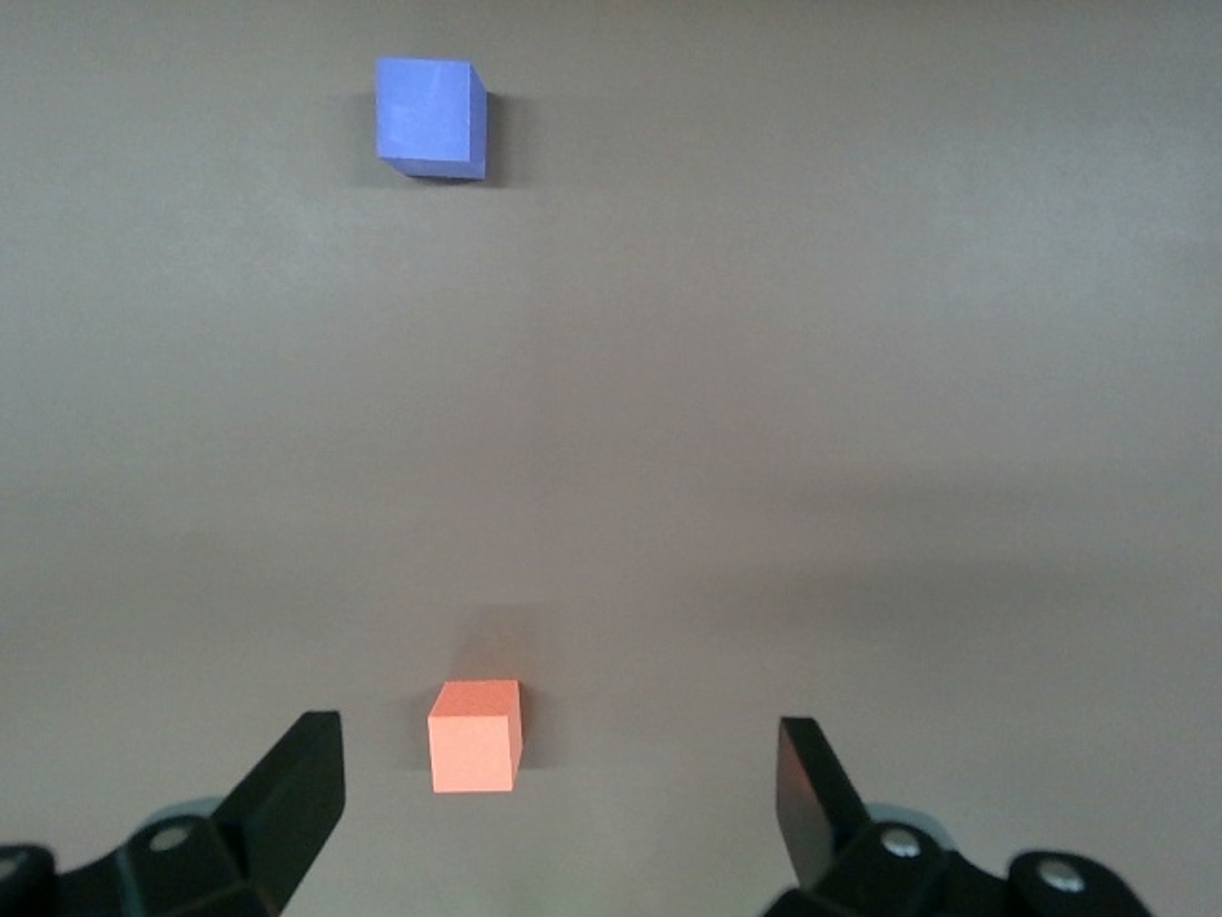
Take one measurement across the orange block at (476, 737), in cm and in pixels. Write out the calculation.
Physical size ≈ 8.3 cm
Edges: (476, 681), (476, 791)
Size in the image = 791 - 681 = 110 px
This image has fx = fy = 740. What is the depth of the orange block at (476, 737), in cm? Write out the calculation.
Distance from the camera = focal length * physical size / size in the image = 740 * 8.3 / 110 = 55.8 cm
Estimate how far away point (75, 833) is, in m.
0.628
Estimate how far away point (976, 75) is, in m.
0.519
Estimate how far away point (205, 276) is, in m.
0.540
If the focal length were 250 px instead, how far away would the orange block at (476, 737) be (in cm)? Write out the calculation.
Distance from the camera = focal length * physical size / size in the image = 250 * 8.3 / 110 = 18.9 cm
